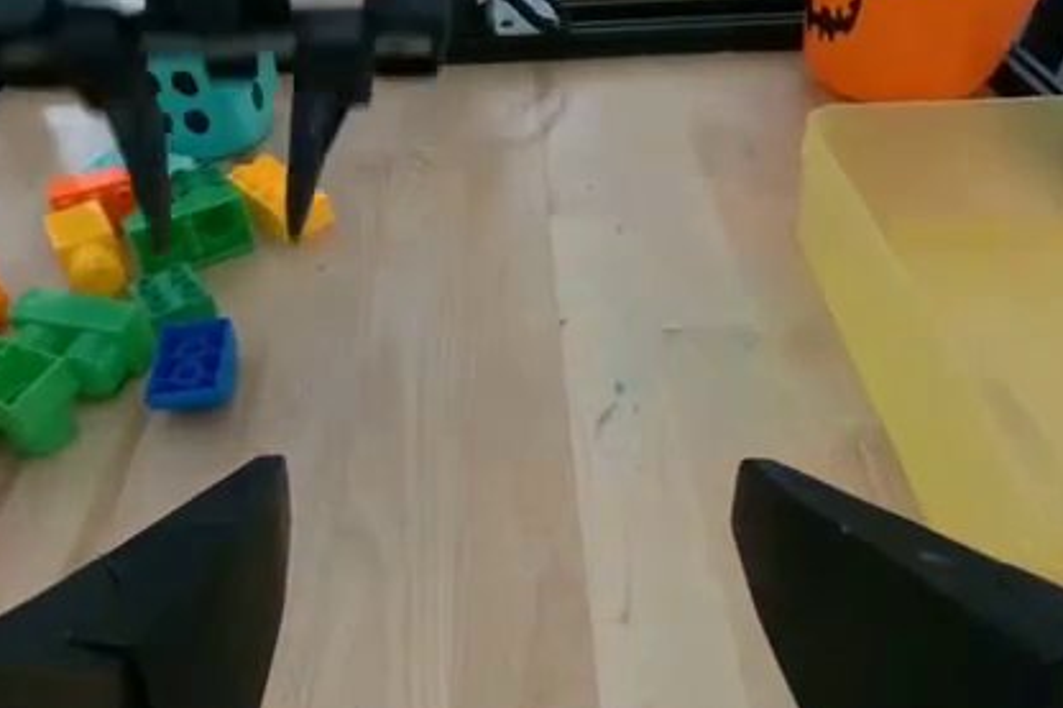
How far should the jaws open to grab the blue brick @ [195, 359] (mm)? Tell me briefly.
37 millimeters or so.

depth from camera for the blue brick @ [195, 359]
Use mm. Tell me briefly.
That's 361 millimeters.

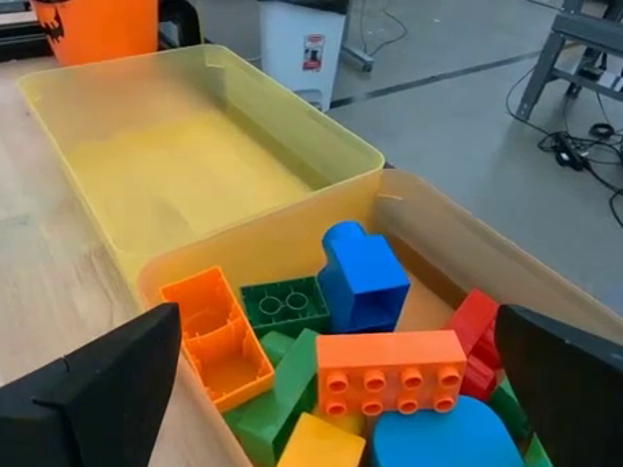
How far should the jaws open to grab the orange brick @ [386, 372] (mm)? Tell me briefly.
35 millimeters or so.

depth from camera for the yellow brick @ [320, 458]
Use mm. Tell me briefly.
That's 190 millimeters.

